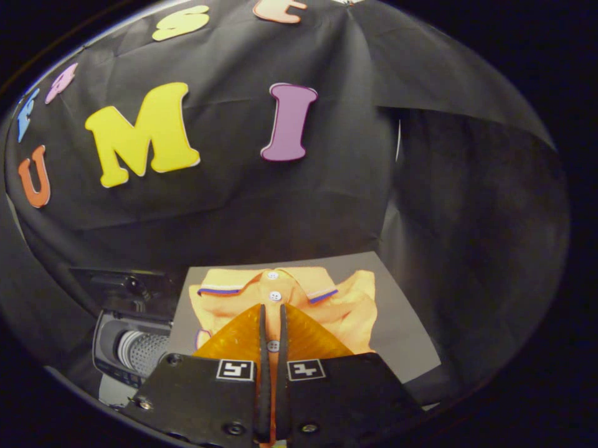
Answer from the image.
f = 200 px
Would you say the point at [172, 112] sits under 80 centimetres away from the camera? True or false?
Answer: True
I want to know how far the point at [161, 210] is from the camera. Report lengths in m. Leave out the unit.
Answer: 0.54
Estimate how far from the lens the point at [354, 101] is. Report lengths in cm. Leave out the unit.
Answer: 49
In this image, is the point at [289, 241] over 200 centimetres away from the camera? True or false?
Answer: False
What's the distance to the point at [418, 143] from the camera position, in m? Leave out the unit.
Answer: 0.45
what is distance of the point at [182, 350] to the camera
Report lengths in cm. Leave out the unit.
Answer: 19
